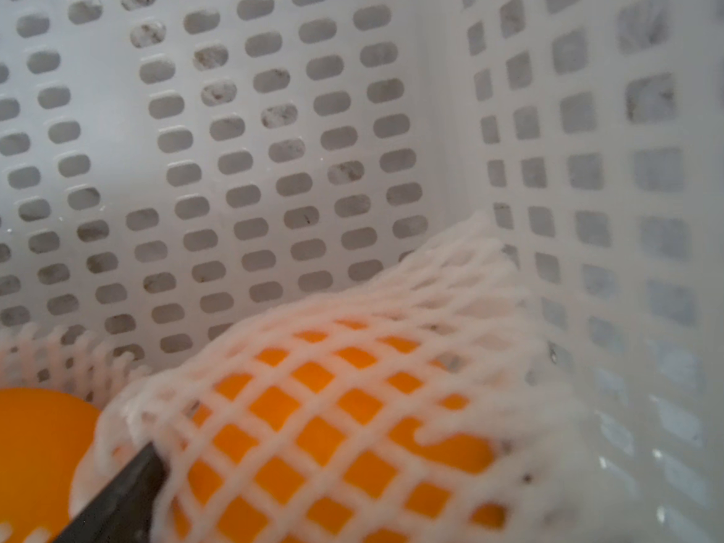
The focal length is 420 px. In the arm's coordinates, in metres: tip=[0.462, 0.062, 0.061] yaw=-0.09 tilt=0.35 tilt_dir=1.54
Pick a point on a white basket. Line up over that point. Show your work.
White basket: pixel (625, 49)
Going straight down, the gripper lands at: (343, 380)
Error right in the image ≈ 0.045 m
Error up in the image ≈ 0.079 m
Image right, in the arm's axes = (cos(yaw), sin(yaw)) = (cos(-0.09), sin(-0.09)) = (0.996, -0.090)
Image up, in the arm's axes = (-sin(yaw), cos(yaw)) = (0.090, 0.996)
Move = error right × image right + error up × image up = 0.045 × (0.996, -0.090) + 0.079 × (0.090, 0.996) = (0.052, 0.075) m
Target = tip + move = (0.462, 0.062) + (0.052, 0.075) = (0.514, 0.137) m
Distance to move = √(0.052² + 0.075²) = 0.091 m
Lined up to begin with (within 0.02 m)? 0.091 ≥ 0.02, so no
